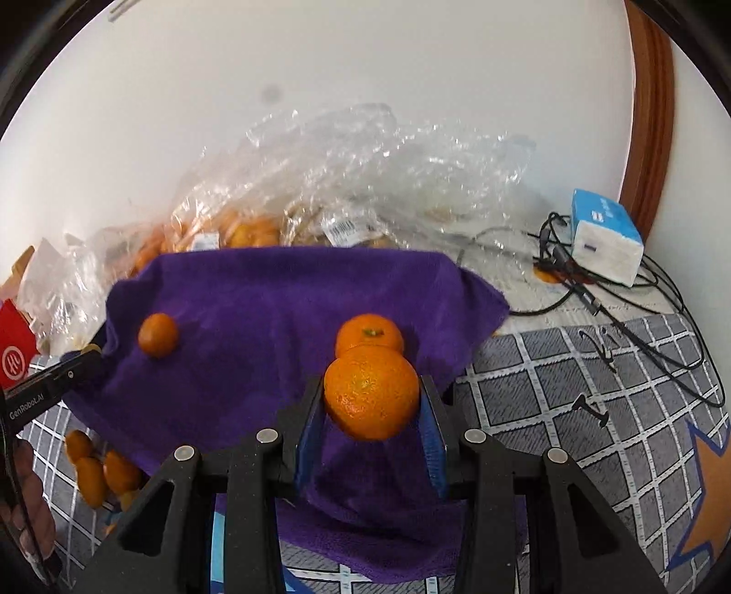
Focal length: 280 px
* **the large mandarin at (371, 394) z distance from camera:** 0.102 metres
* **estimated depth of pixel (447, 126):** 0.236 metres
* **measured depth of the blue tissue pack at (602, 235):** 0.215 metres
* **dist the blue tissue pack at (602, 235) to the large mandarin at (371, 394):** 0.293 metres
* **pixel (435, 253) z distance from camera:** 0.216 metres
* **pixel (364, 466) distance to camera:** 0.130 metres
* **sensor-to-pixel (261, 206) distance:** 0.306 metres
